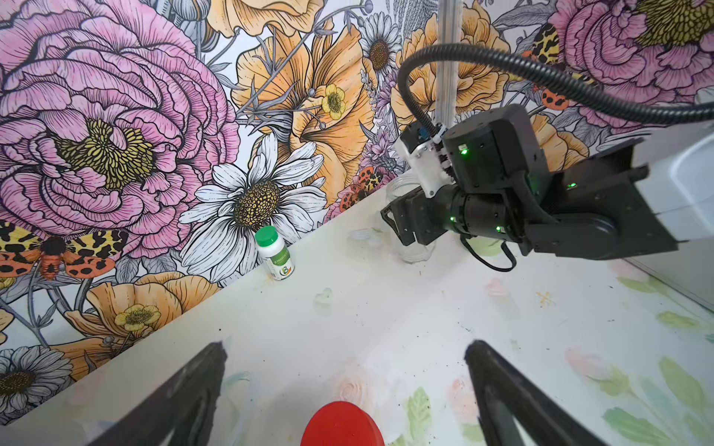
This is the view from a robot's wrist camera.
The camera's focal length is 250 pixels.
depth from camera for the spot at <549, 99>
525 mm.
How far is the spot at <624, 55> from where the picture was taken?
415 mm.
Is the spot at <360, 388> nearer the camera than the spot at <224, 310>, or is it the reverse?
The spot at <360, 388>.
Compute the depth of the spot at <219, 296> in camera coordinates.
510 mm.
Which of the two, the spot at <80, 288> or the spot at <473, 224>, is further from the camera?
The spot at <80, 288>.
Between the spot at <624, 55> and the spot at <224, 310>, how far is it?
818 mm.
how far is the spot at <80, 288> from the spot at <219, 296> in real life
201 mm.
